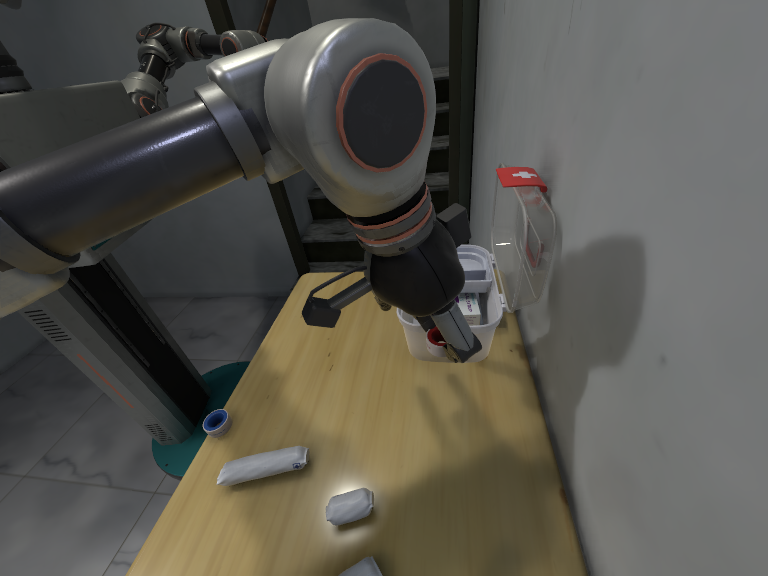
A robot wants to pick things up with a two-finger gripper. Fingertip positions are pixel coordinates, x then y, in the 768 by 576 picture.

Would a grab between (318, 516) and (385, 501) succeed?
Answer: Yes

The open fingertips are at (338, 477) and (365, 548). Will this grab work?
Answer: Yes

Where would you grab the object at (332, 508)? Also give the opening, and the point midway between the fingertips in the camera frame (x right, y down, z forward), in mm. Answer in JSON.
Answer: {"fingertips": [[349, 487], [355, 536]], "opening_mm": 47, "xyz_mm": [-34, 236, 338]}

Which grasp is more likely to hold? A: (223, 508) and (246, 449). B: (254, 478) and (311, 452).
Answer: A

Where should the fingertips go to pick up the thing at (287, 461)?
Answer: [[261, 442], [272, 500]]

